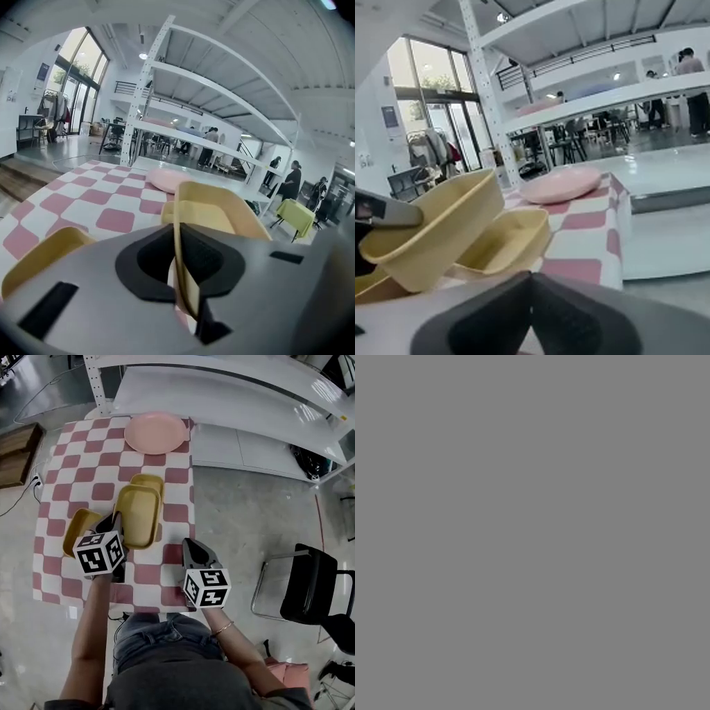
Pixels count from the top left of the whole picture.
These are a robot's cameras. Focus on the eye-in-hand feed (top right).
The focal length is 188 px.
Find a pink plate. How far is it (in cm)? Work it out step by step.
Pixel: (564, 185)
Endpoints: (521, 196), (602, 173)
Apparent size = sqrt((602 - 521)**2 + (196 - 173)**2) = 84 px
Actual size ~ 23.5 cm
Distance = focal length * actual size / apparent size = 188 * 23.5 / 84 = 52.6 cm
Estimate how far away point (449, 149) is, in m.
3.949
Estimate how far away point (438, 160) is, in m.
3.746
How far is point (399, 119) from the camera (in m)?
3.232
